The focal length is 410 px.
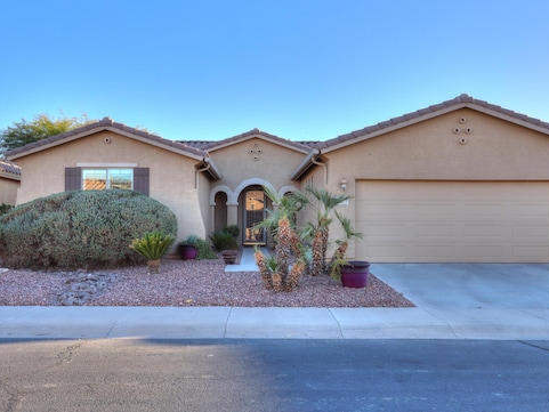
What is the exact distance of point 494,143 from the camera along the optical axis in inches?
451

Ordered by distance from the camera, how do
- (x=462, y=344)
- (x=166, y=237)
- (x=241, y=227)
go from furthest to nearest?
(x=241, y=227)
(x=166, y=237)
(x=462, y=344)

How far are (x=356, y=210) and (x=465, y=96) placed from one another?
13.9ft

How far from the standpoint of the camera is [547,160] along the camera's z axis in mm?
11449

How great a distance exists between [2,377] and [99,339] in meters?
1.44

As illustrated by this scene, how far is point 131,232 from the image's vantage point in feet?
33.0

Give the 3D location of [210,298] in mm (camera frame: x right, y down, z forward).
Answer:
(-1149, 1660, 7342)

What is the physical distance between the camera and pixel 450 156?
11.5m

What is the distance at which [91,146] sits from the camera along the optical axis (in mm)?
12693

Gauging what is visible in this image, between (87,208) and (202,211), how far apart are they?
4.28m

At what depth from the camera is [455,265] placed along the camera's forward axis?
1130 centimetres

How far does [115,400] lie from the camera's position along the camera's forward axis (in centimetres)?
363

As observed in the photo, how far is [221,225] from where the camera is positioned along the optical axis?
681 inches

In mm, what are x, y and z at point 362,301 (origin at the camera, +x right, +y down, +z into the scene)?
(1539, 1682, 7187)

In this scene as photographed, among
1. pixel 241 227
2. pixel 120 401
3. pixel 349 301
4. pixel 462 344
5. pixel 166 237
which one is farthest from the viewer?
pixel 241 227

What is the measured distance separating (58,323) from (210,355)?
2636 mm

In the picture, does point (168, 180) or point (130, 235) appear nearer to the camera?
point (130, 235)

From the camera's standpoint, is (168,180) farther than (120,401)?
Yes

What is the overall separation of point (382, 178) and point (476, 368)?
7481 mm

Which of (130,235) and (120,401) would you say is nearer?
(120,401)

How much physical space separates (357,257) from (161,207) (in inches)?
222

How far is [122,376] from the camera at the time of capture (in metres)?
4.18

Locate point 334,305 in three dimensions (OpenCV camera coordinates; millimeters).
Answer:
(1035, 1704, 7028)
